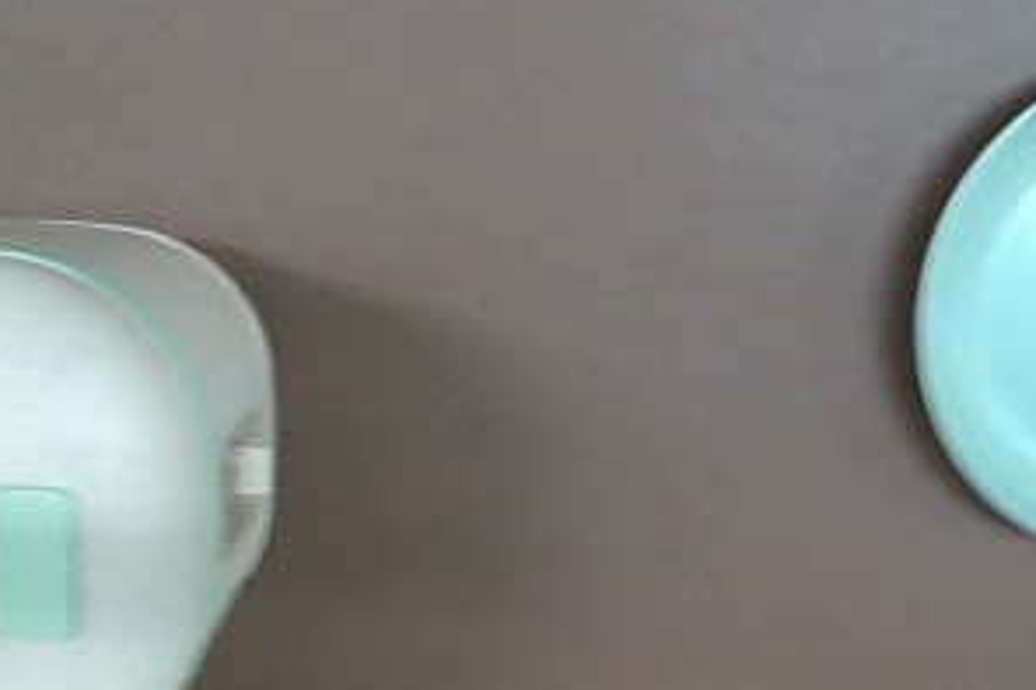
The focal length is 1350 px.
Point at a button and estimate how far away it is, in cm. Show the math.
Pixel: (26, 527)
Edges: (29, 488), (29, 639)
Size in pixels = 639 − 488 = 151 px
Actual size ≈ 4.3 cm
Depth = focal length × actual size / size in pixels = 1350 × 4.3 / 151 = 38.4 cm
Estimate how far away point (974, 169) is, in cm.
49.9
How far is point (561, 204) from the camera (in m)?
0.525
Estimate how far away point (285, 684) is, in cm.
56.7
